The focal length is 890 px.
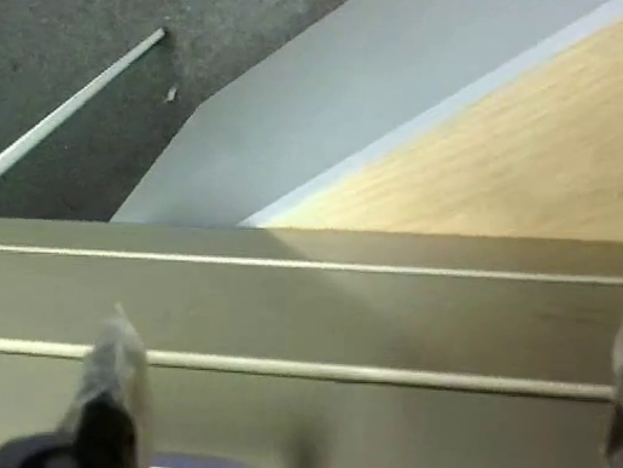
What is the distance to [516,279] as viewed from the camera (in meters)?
0.432

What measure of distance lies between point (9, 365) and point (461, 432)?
19.6 cm

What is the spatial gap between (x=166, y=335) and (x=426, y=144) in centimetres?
16.8

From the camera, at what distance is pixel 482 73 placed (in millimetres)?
459

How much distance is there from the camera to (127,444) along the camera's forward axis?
0.413ft

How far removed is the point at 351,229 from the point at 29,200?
45.03 inches

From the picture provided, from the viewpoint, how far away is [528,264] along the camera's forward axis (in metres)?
0.445

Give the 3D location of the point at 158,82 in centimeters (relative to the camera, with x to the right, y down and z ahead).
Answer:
(-23.9, -23.4, 137.9)

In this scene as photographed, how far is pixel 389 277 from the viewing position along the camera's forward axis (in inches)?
17.25

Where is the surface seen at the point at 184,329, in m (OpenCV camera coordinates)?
(-0.058, 0.044, 0.399)

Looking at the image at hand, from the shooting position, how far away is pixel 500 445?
32.2 cm

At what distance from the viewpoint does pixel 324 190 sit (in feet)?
1.595

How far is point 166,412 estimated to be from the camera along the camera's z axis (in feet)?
1.136

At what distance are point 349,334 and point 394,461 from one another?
83 millimetres

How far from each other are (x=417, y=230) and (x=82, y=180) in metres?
1.089

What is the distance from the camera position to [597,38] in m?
0.432

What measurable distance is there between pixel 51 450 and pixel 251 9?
1255 mm

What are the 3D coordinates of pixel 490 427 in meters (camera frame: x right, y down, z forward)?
(0.065, 0.071, 0.330)
